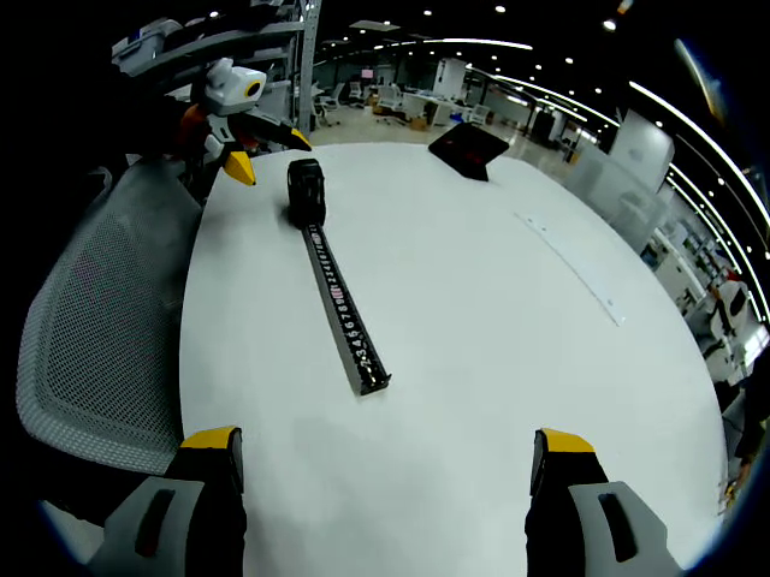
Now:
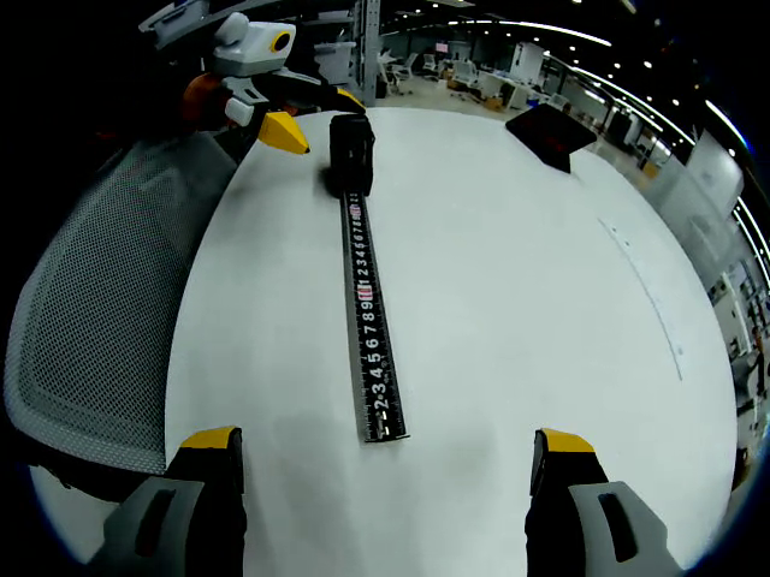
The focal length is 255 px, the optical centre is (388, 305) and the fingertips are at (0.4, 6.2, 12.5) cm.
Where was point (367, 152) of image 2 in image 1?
[320, 191]
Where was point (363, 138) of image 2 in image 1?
[317, 181]
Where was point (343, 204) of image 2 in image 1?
[306, 234]
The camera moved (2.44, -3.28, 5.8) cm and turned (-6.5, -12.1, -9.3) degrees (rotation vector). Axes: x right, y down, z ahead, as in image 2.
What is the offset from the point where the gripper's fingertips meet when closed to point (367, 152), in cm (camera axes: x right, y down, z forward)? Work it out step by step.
Match in image 1: (320, 191)
Lens distortion: too large to triangulate
Estimated depth ≈ 23.9 cm
Right of the camera ≈ -2.3 cm
Down from the camera ≈ -16.5 cm
Offset = (right, down, depth) - fingertips = (-2.3, -16.5, 23.9) - (0.4, 6.2, 12.5) = (-2.7, -22.7, 11.4) cm
Is that point where the fingertips would close? no
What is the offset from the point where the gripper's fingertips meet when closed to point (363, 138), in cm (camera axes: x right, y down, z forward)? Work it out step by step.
Match in image 1: (317, 181)
Lens distortion: too large to triangulate
Estimated depth ≈ 22.7 cm
Right of the camera ≈ -2.6 cm
Down from the camera ≈ -17.6 cm
Offset = (right, down, depth) - fingertips = (-2.6, -17.6, 22.7) - (0.4, 6.2, 12.5) = (-3.0, -23.8, 10.2) cm
Is that point where the fingertips would close? no
